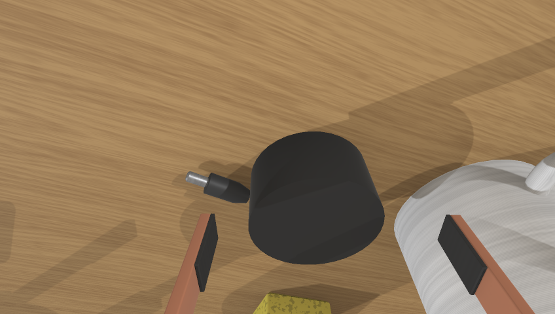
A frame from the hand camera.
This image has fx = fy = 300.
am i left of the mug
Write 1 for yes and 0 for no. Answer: 1
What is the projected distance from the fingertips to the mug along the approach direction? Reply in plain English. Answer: About 1.5cm, forward only.
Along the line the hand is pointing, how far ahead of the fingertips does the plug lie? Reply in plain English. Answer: 3.4cm or so.
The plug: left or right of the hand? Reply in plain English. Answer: For the plug, it's left.
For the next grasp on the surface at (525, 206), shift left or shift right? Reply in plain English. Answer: Going by the photo, right.
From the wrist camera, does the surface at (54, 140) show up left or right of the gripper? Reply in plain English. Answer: Looks like left.
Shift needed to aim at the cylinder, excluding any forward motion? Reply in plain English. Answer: Shift 0.5cm left and 0.4cm up.
